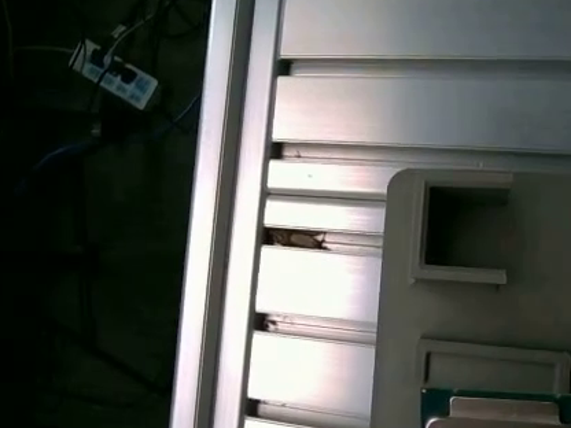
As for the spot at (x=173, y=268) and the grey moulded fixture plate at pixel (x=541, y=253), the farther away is the spot at (x=173, y=268).
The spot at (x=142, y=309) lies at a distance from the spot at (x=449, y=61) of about 92 cm.
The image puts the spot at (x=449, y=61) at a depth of 23 cm.
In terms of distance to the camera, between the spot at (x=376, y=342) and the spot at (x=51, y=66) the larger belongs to the spot at (x=51, y=66).
